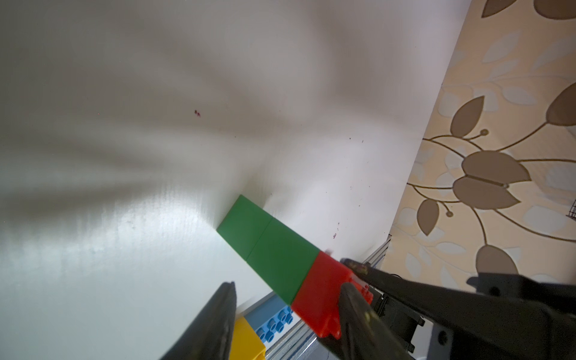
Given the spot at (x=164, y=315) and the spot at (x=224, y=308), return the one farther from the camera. That's the spot at (x=164, y=315).
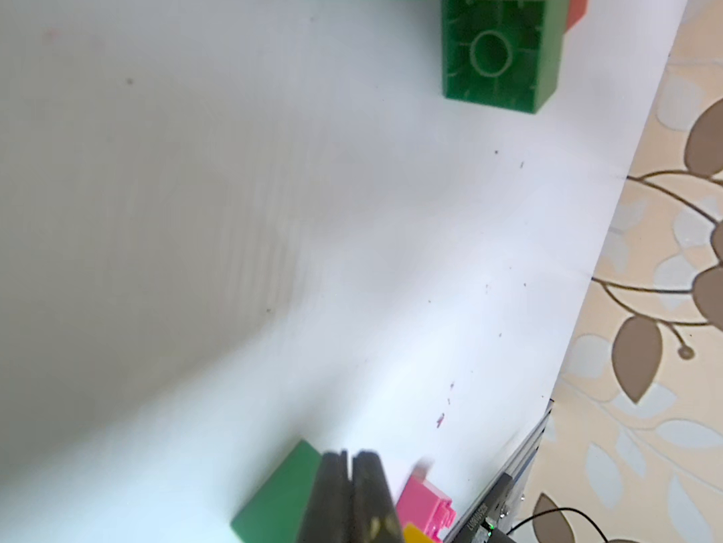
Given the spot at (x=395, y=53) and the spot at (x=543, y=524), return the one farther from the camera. That's the spot at (x=543, y=524).
